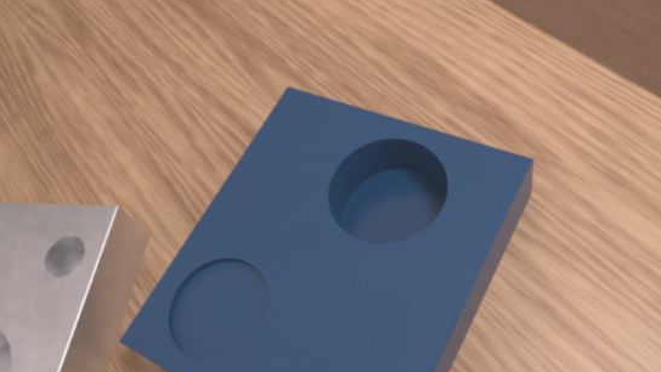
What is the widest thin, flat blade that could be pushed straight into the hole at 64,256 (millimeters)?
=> 21 millimeters
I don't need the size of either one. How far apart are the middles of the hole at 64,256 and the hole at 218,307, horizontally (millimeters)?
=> 88 millimeters
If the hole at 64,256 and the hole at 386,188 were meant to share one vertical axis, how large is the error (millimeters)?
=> 157 millimeters
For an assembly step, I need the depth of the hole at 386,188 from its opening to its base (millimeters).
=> 26 millimeters
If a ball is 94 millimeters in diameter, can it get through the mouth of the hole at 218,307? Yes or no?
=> no
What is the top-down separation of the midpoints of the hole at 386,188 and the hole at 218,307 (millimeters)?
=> 89 millimeters
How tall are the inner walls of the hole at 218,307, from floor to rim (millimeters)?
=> 4 millimeters
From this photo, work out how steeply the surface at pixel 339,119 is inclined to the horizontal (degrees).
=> 0°
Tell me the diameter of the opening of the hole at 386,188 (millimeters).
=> 53 millimeters
